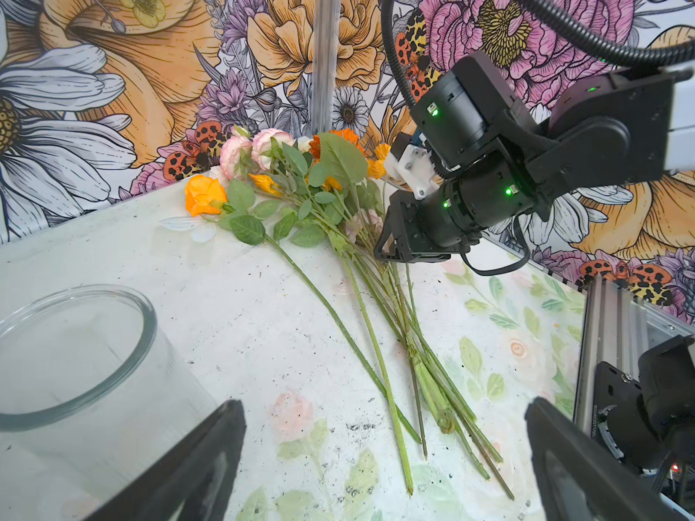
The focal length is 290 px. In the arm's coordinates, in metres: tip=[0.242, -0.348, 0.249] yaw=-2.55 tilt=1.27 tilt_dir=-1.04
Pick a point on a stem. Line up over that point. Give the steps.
Stem: pixel (369, 370)
Where the gripper would land: (332, 515)
Error right in the picture ≈ 0.028 m
Error up in the picture ≈ 0.129 m
Picture right, in the arm's axes = (cos(yaw), sin(yaw)) = (cos(-2.55), sin(-2.55)) = (-0.830, -0.558)
Picture up, in the arm's axes = (-sin(yaw), cos(yaw)) = (0.558, -0.830)
Move = error right · picture right + error up · picture up = 0.028 · (-0.830, -0.558) + 0.129 · (0.558, -0.830) = (0.049, -0.123) m
Goal = tip + move = (0.242, -0.348) + (0.049, -0.123) = (0.291, -0.471) m
Length of the move = √(0.049² + (-0.123)²) = 0.132 m
Lined up before moving (within 0.02 m)? 0.132 ≥ 0.02, so no
